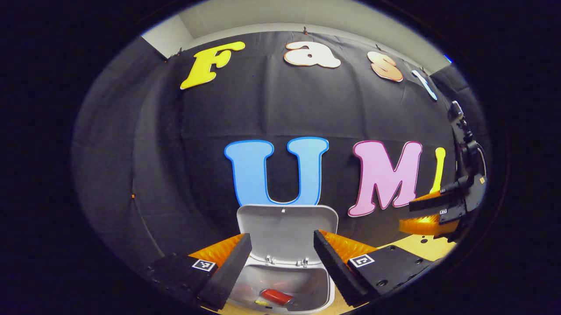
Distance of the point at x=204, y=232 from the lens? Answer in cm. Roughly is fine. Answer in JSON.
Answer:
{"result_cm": 49}
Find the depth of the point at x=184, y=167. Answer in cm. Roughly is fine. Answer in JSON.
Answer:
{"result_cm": 47}
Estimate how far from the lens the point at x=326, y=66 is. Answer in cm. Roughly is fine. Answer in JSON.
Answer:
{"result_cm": 41}
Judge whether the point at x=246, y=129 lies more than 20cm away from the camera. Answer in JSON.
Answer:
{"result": true}
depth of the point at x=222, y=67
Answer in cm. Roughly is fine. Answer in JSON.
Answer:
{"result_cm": 43}
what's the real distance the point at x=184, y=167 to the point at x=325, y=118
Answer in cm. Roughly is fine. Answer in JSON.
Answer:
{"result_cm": 57}
